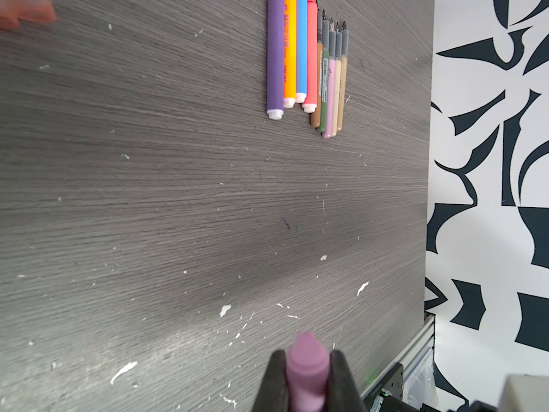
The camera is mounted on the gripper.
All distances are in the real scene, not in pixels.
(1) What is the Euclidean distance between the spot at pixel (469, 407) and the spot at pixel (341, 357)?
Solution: About 12.1cm apart.
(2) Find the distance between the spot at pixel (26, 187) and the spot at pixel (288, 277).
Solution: Best guess: 20.9cm.
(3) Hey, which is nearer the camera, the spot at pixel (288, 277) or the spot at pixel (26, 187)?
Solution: The spot at pixel (26, 187), by the look of it.
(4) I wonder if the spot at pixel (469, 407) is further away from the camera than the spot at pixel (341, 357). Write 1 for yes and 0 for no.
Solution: 1
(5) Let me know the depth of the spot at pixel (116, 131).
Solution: I'd say 18.3cm.
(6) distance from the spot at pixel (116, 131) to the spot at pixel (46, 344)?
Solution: It comes to 11.7cm.
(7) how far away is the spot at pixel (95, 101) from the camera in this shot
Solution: Roughly 17.5cm.
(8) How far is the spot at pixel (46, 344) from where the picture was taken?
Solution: It's 16.5cm away.
